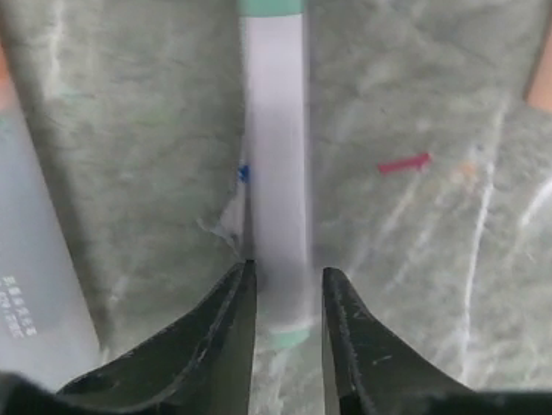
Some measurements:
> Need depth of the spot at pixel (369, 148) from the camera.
It's 156 mm away.
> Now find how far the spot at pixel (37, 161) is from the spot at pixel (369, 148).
Roughly 82 mm in a straight line.
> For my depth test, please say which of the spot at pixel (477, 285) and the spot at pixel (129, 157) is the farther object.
My answer is the spot at pixel (477, 285).
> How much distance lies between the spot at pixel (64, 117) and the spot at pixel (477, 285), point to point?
Straight line: 142 mm.
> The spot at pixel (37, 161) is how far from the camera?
That's 127 mm.
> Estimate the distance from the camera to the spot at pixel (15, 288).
Estimated at 131 mm.
